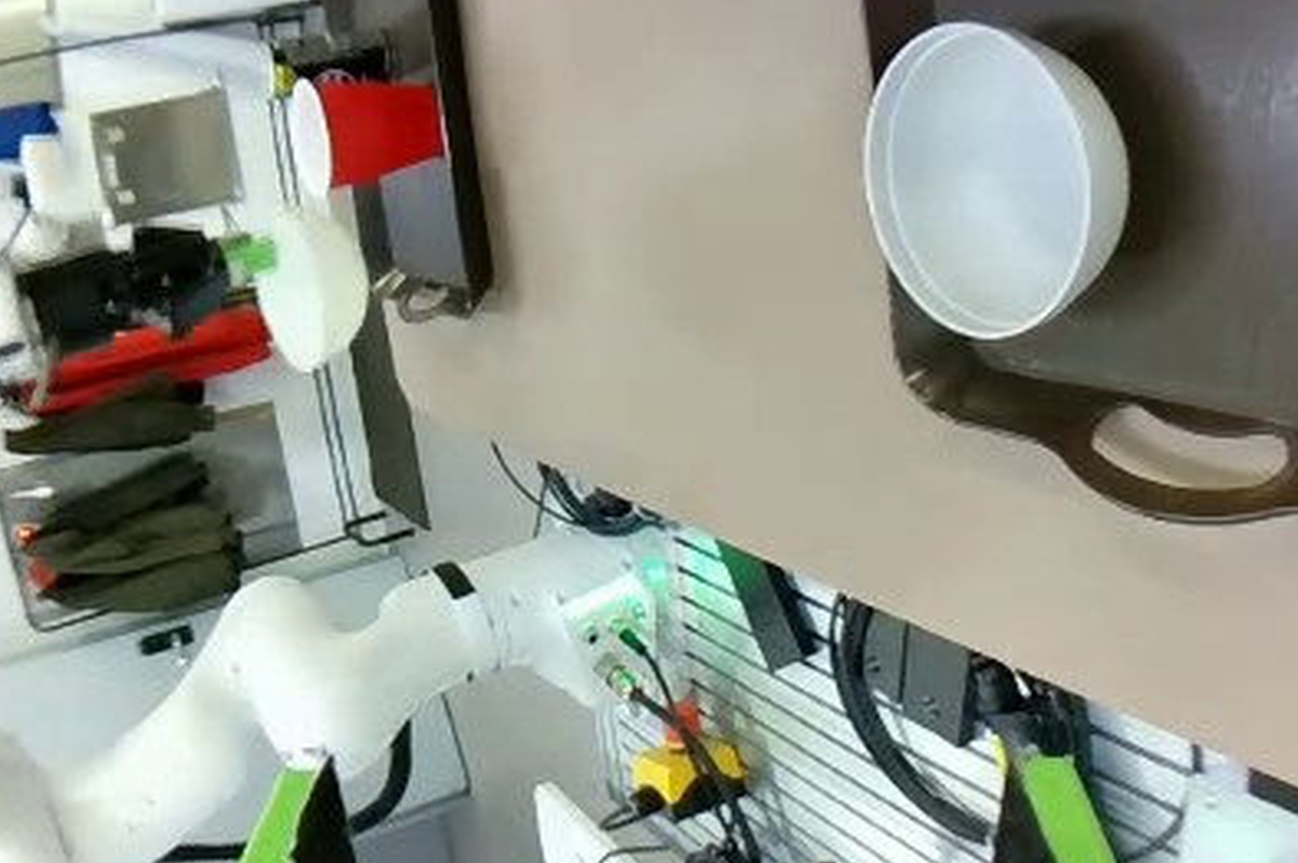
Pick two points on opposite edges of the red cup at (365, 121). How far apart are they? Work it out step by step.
Actual span ≈ 8.1 cm
Endpoints: (363, 82), (370, 181)
Span in pixels = √((370 - 363)² + (181 - 82)²) = 99 px
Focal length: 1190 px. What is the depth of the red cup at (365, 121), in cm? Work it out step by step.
Depth = focal length · actual span / span in pixels = 1190 · 8.1 / 99 = 97.4 cm
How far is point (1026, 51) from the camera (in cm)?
36.7
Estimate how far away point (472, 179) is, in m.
0.925
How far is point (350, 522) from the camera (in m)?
4.391
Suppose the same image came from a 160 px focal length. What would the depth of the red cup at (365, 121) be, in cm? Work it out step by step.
Depth = focal length · actual span / span in pixels = 160 · 8.1 / 99 = 13.1 cm
